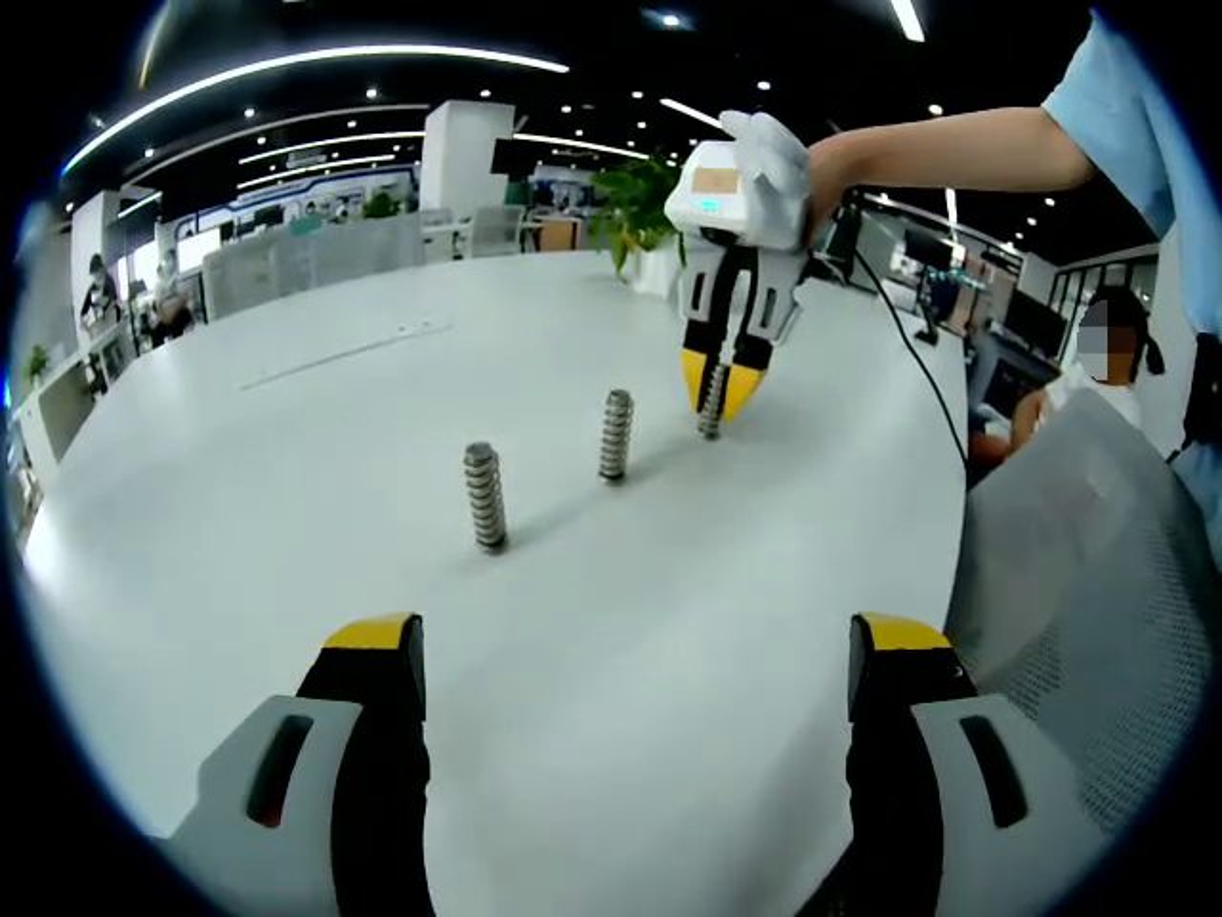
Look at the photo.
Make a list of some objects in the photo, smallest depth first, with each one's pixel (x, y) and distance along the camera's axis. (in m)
- green potted plant: [636, 230], 0.645 m
- gray mesh chair: [361, 247], 0.808 m
- green potted plant: [380, 207], 2.292 m
- gray mesh chair: [493, 230], 2.717 m
- black computer monitor: [512, 159], 2.979 m
- black computer monitor: [932, 251], 3.272 m

